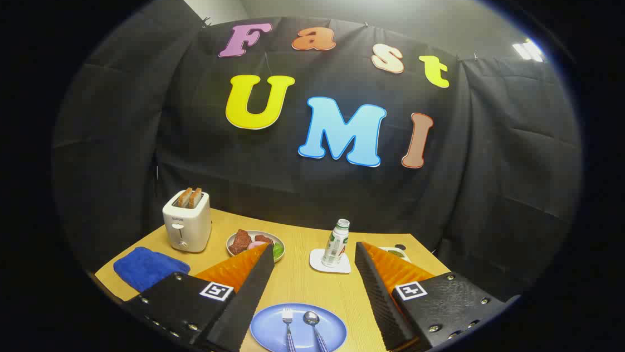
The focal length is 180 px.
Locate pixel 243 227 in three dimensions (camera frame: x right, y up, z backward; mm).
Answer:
(-295, -254, -716)

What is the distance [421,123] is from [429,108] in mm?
113

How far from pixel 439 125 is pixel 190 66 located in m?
1.418

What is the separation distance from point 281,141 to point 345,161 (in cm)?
29.4

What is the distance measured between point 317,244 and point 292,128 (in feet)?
1.862

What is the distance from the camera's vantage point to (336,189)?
803 mm

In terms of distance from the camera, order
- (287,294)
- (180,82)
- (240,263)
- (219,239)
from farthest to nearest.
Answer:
(180,82) → (219,239) → (287,294) → (240,263)

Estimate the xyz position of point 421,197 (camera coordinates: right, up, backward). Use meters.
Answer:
(0.554, -0.129, -0.804)

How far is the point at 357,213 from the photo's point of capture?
82.5 cm

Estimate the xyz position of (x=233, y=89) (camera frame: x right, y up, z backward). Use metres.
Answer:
(-0.381, 0.467, -0.719)

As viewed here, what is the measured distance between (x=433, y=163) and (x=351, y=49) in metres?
0.770

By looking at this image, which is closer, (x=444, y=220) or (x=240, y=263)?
(x=240, y=263)

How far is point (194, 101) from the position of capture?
28.66 inches

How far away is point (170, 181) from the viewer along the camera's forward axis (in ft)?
2.651

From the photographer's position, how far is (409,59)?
26.41 inches

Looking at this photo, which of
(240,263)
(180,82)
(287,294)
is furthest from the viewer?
(180,82)

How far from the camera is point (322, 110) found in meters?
0.740

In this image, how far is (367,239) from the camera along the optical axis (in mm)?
782

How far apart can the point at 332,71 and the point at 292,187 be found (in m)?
0.636

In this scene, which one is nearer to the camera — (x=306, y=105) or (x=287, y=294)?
(x=287, y=294)

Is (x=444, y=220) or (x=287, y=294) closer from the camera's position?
(x=287, y=294)

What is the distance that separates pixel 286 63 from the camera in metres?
0.696

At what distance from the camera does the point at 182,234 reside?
409 millimetres
